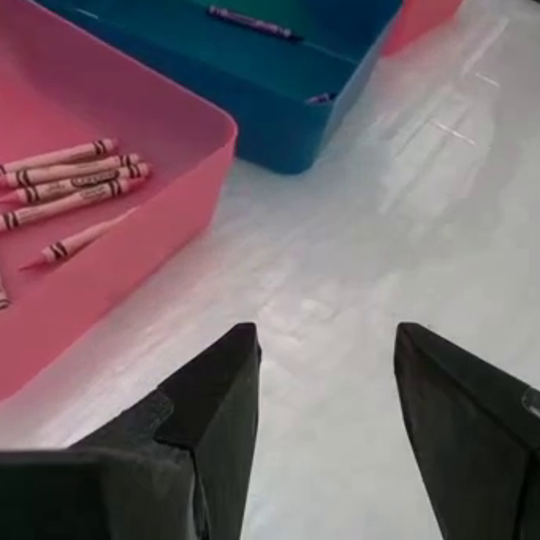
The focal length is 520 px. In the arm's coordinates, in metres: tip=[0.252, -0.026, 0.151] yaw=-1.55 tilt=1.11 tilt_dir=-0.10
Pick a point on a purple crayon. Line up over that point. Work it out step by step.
Purple crayon: pixel (250, 21)
Spot straight below the gripper: (223, 537)
Gap right in the image ~ -0.010 m (measured in the arm's xy plane; from this camera angle, the point appears right of the landing spot)
Gap up in the image ~ 0.420 m
Image right, in the arm's axes = (cos(yaw), sin(yaw)) = (cos(-1.55), sin(-1.55)) = (0.021, -1.000)
Image up, in the arm's axes = (-sin(yaw), cos(yaw)) = (1.000, 0.021)
Move = gap right * image right + gap up * image up = -0.010 * (0.021, -1.000) + 0.420 * (1.000, 0.021) = (0.420, 0.019) m
New position = tip + move = (0.252, -0.026) + (0.420, 0.019) = (0.672, -0.007) m
Length of the move = sqrt(0.420**2 + 0.019**2) = 0.420 m
Already lined up (within 0.02 m)? 0.420 >= 0.02, so no
